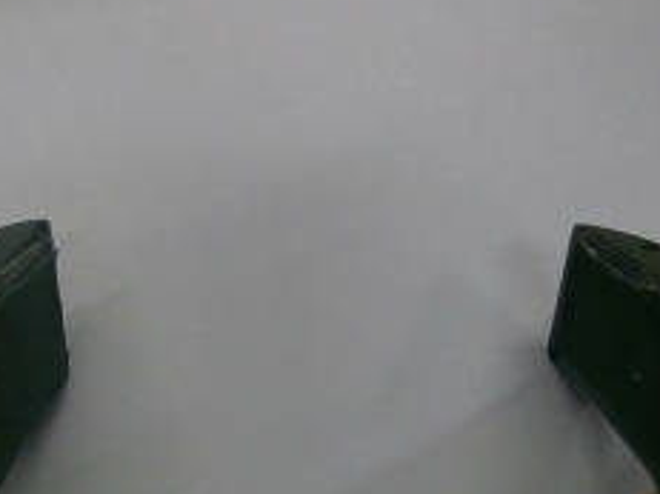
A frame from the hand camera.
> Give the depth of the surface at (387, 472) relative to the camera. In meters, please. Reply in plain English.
The surface at (387, 472) appears at a camera distance of 0.091 meters.
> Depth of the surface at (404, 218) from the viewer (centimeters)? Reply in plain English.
From where the picture was taken, the surface at (404, 218) is about 12.0 centimeters away.
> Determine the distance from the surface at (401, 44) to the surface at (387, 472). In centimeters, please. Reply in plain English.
The direct distance between the surface at (401, 44) and the surface at (387, 472) works out to 10.2 centimeters.
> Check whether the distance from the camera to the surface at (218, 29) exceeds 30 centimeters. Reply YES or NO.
NO
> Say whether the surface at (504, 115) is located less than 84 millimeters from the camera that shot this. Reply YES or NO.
NO
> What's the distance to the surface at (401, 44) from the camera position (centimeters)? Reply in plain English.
Measured from the camera, the surface at (401, 44) is 15.2 centimeters away.
